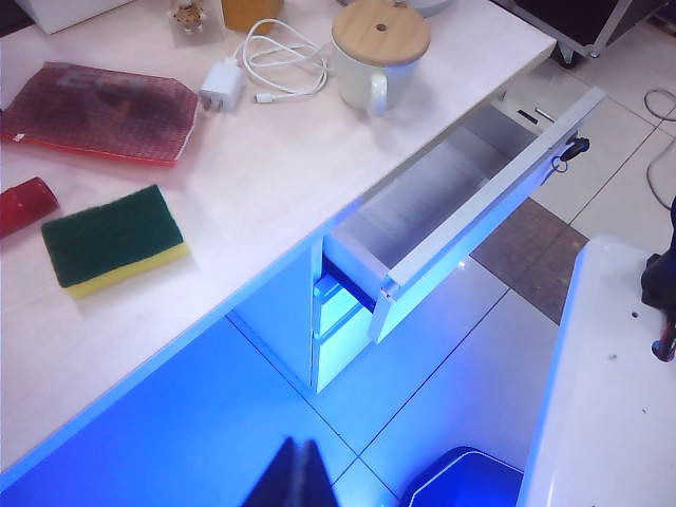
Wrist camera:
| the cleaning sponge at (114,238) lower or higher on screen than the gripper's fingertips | higher |
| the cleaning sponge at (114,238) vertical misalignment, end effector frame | down 10.8 cm |
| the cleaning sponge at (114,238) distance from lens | 41.3 cm |
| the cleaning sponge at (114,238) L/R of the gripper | left |
